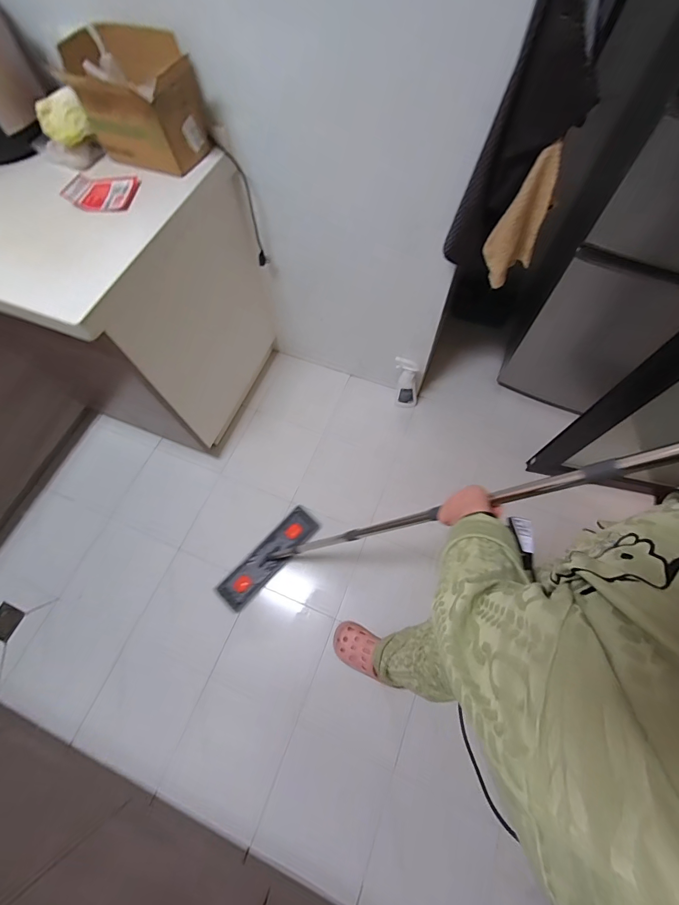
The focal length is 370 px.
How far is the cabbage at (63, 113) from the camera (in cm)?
81.2
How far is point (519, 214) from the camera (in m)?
0.749
